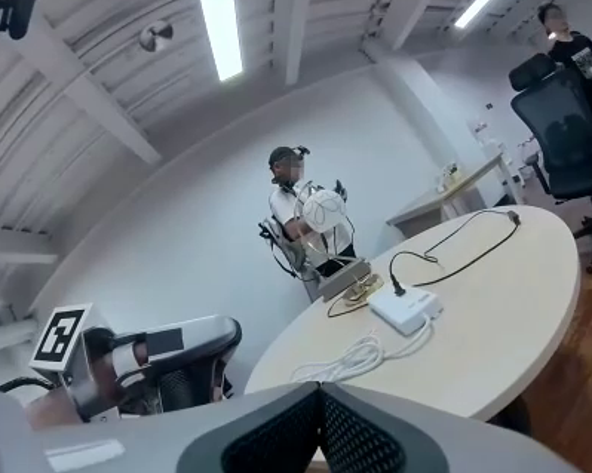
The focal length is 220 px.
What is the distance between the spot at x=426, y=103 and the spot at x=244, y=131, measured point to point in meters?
2.02 m

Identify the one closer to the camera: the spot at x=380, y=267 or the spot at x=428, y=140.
the spot at x=380, y=267

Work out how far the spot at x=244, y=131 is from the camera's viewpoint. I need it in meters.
2.19 m

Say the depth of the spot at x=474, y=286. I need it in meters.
0.32 m

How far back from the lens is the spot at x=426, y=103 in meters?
2.21 m

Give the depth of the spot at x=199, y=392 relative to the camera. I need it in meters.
0.15 m

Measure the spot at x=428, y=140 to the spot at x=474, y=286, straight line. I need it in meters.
2.75 m

